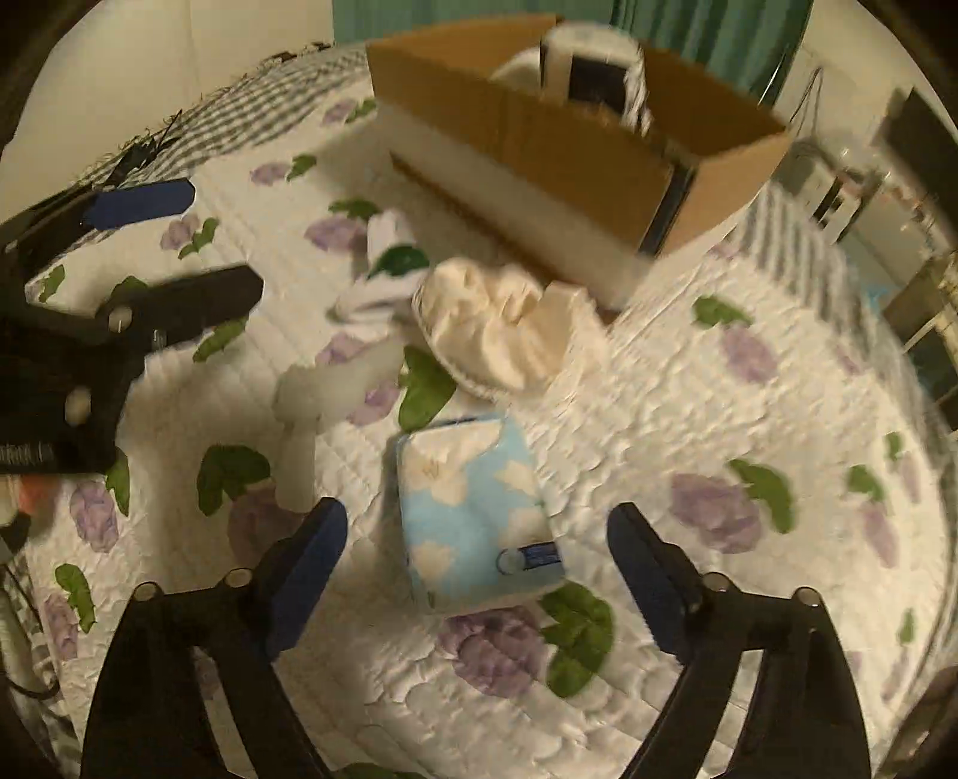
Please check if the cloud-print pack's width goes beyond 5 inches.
no
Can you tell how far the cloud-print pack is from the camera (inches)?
5 inches
